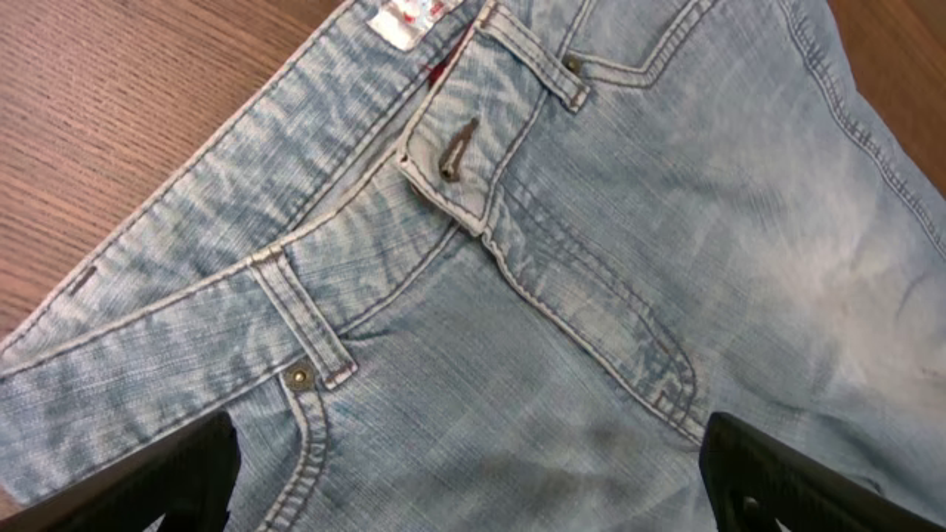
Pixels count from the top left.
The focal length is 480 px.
left or right of the jaws: the denim shorts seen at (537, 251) -> Right.
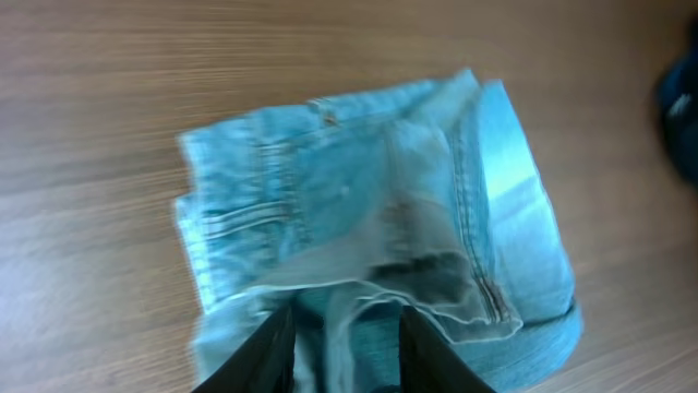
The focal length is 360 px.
left or right of the jaws: the denim -> Right.
